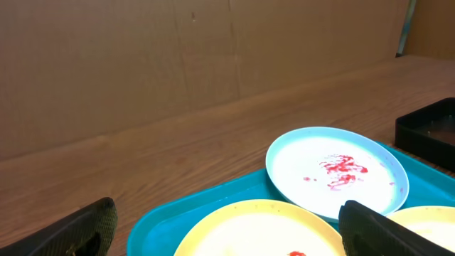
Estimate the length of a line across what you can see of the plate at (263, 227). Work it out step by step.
True size ≈ 15.8 cm
Opposite edges: (193, 227), (332, 227)
Size in the image = 332 - 193 = 139 px
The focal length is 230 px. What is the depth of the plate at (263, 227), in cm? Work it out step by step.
Distance from the camera = focal length × true size / size in the image = 230 × 15.8 / 139 = 26.1 cm
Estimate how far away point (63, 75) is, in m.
0.50
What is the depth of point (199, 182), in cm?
38.1
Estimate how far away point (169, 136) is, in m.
0.53
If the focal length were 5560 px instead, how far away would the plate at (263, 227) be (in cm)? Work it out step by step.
Distance from the camera = focal length × true size / size in the image = 5560 × 15.8 / 139 = 632.0 cm
